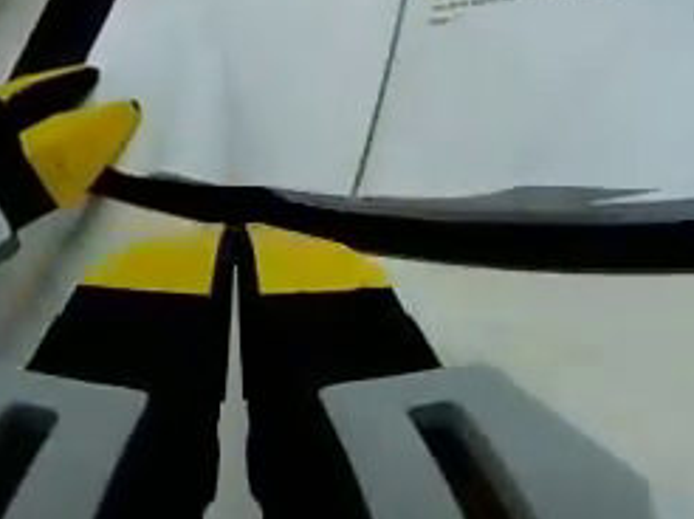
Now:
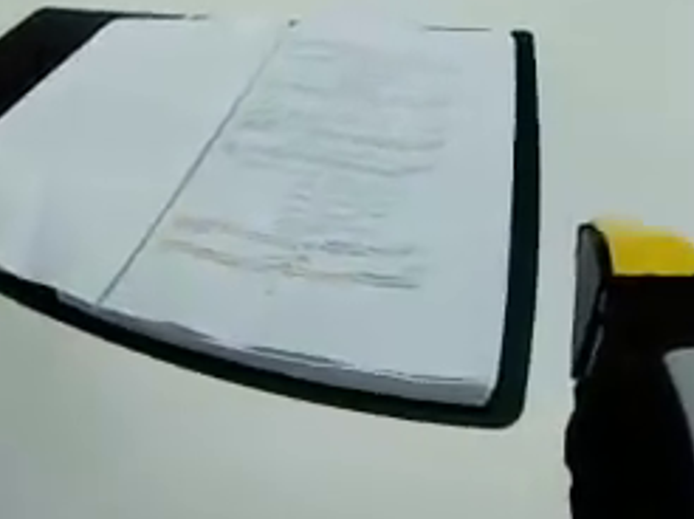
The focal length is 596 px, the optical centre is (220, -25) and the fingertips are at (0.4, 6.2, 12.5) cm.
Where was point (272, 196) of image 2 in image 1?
out of view
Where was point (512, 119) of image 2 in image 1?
out of view
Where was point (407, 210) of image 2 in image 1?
out of view
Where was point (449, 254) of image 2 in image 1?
out of view
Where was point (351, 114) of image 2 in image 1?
out of view
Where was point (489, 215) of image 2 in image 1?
out of view
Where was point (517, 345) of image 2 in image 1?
out of view
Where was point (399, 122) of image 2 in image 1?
out of view
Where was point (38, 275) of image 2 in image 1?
[239, 175]
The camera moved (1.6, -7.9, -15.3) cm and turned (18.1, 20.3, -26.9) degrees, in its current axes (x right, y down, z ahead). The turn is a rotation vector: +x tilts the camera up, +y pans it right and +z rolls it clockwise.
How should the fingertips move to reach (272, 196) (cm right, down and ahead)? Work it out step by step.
In image 1: out of view, so can't triangulate
Depth by eye ≈ 30.9 cm
Right of the camera ≈ 2.8 cm
Down from the camera ≈ 12.0 cm
Offset = (right, down, depth) − fingertips = (2.8, 12.0, 30.9) − (0.4, 6.2, 12.5) = (2.4, 5.8, 18.4) cm
Between the fingers? no
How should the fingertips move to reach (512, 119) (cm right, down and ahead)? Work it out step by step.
In image 1: out of view, so can't triangulate
Depth by eye ≈ 32.8 cm
Right of the camera ≈ 17.9 cm
Down from the camera ≈ 8.9 cm
Offset = (right, down, depth) − fingertips = (17.9, 8.9, 32.8) − (0.4, 6.2, 12.5) = (17.5, 2.7, 20.3) cm
Between the fingers? no
